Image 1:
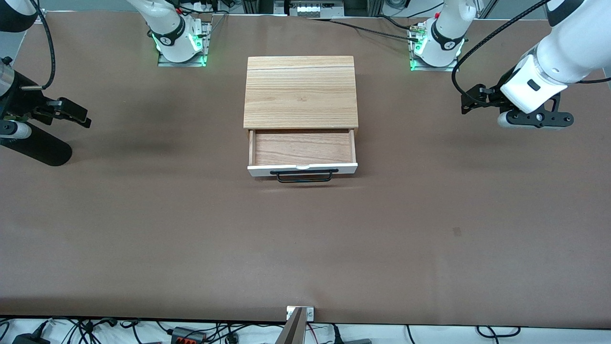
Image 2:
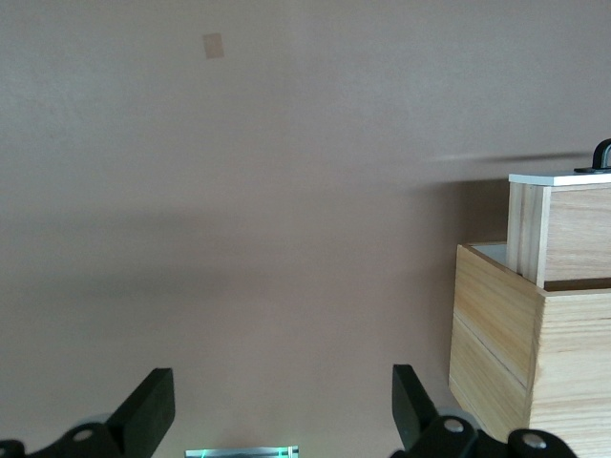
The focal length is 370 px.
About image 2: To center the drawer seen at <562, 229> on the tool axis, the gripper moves 12 inches to the right and 2 inches up.
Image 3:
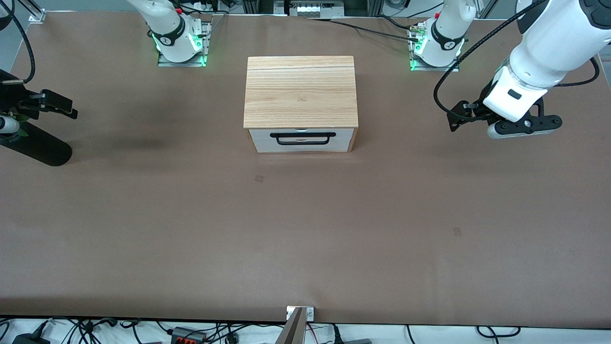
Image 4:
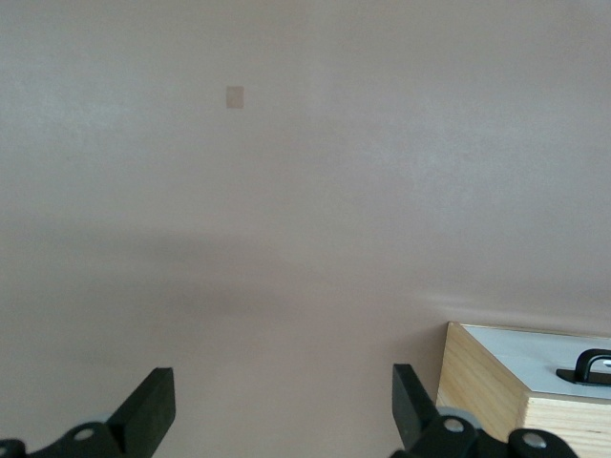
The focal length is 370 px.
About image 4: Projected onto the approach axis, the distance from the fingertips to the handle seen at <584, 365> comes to 9 inches.
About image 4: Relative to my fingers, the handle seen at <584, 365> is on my right.
